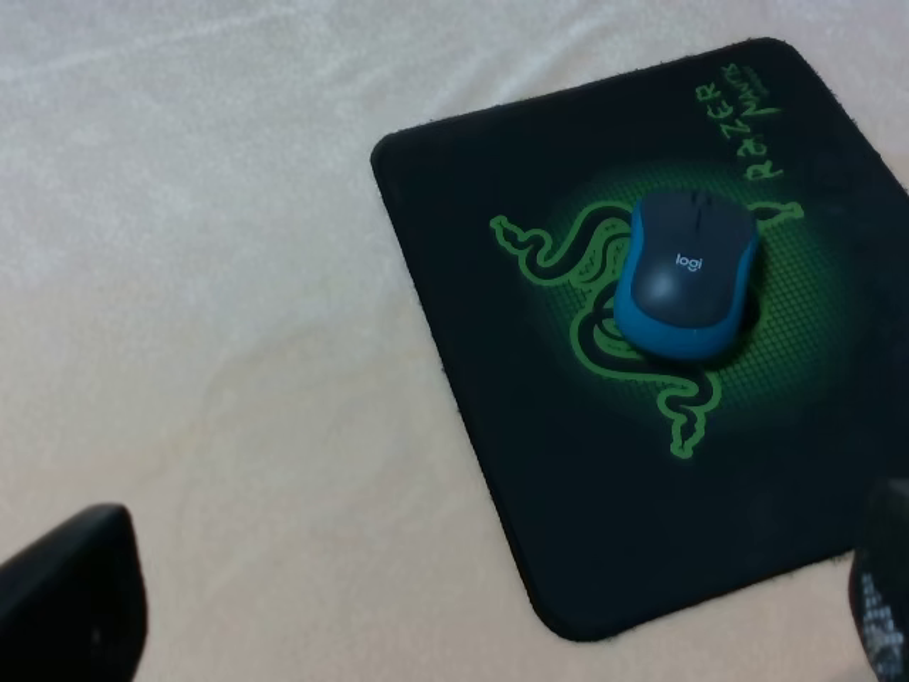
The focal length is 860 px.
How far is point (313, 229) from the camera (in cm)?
43.4
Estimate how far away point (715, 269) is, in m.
0.371
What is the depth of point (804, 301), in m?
0.402
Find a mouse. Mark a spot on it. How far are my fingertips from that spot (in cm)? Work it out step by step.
Where the fingertips would meet: at (486, 555), depth: about 12.4 cm
Mouse: at (692, 247), depth: about 37.5 cm
Forward = object depth - fingertip depth = 37.5 - 12.4 = 25.1 cm
Right of the fingertips: about 9.6 cm
Down from the fingertips: about -7.3 cm
Distance = sqrt(forward^2 + right^2 + down^2) = sqrt(25.1^2 + 9.6^2 + (-7.3)^2) = 27.8 cm
